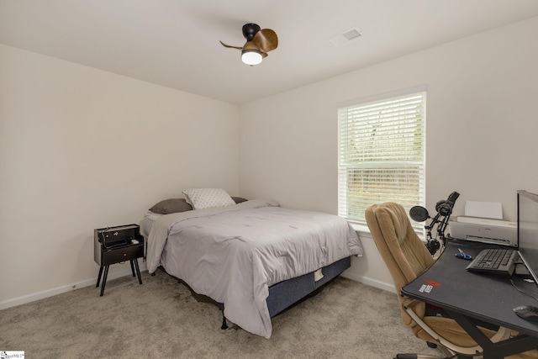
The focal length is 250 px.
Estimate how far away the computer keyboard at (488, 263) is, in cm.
137.9
